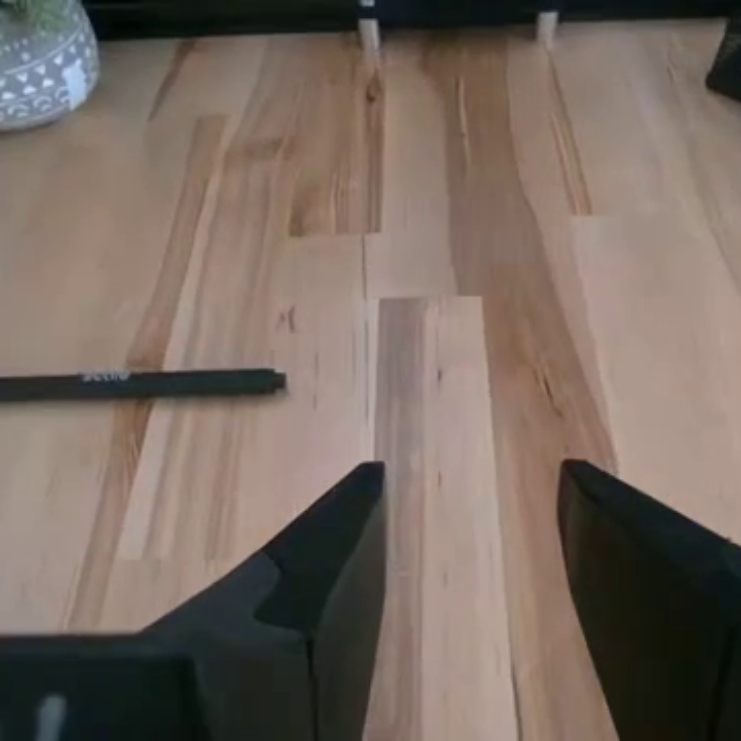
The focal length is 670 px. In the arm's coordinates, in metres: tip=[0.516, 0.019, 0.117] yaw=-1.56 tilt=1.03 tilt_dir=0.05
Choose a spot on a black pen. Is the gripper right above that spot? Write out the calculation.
Black pen: pixel (91, 387)
Going straight down, the gripper lands at: (476, 671)
Error right in the image ≈ -0.143 m
Error up in the image ≈ 0.102 m
Image right, in the arm's axes = (cos(yaw), sin(yaw)) = (cos(-1.56), sin(-1.56)) = (0.011, -1.000)
Image up, in the arm's axes = (-sin(yaw), cos(yaw)) = (1.000, 0.011)
Move = error right * image right + error up * image up = -0.143 * (0.011, -1.000) + 0.102 * (1.000, 0.011) = (0.100, 0.144) m
New position = tip + move = (0.516, 0.019) + (0.100, 0.144) = (0.616, 0.163) m
Distance to move = sqrt(0.100^2 + 0.144^2) = 0.175 m
Lined up (within 0.02 m)? 0.175 >= 0.02, so no
